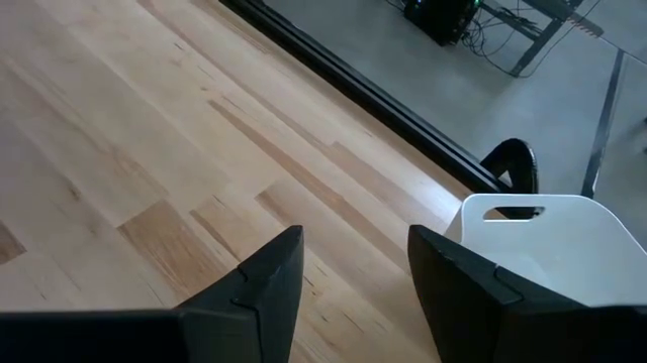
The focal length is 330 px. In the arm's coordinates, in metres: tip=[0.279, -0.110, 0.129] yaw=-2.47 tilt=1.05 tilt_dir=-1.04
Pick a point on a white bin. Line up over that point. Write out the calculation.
White bin: pixel (551, 252)
Going straight down, the gripper lands at: (294, 339)
Offset right in the picture ≈ 0.226 m
Offset up in the picture ≈ 0.081 m
Picture right, in the arm's axes = (cos(yaw), sin(yaw)) = (cos(-2.47), sin(-2.47)) = (-0.783, -0.622)
Picture up, in the arm's axes = (-sin(yaw), cos(yaw)) = (0.622, -0.783)
Move = offset right · picture right + offset up · picture up = 0.226 · (-0.783, -0.622) + 0.081 · (0.622, -0.783) = (-0.127, -0.204) m
Target = tip + move = (0.279, -0.110) + (-0.127, -0.204) = (0.152, -0.314) m
Length of the move = √((-0.127)² + (-0.204)²) = 0.240 m
Lined up to begin with (within 0.02 m)? 0.240 ≥ 0.02, so no
